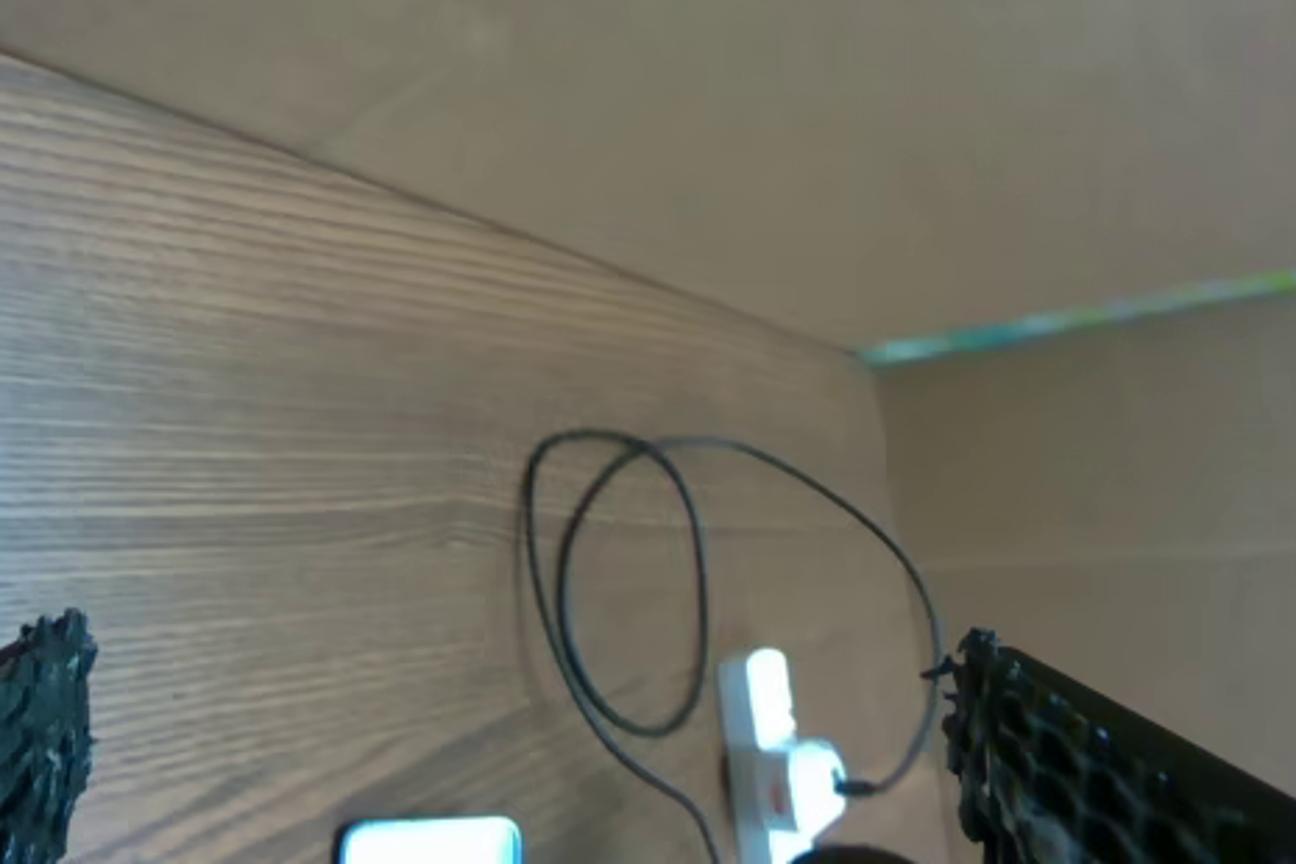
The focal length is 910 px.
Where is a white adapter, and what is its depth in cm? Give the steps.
Pixel: (787, 770)
Opposite edges: (729, 761), (837, 749)
Span in the image = sqrt((837 - 729)**2 + (761 - 749)**2) = 109 px
True span ~ 6.8 cm
Depth = focal length * true span / span in the image = 910 * 6.8 / 109 = 56.8 cm
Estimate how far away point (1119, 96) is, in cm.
41.7
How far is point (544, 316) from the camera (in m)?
0.53
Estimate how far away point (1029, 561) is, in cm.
84.6
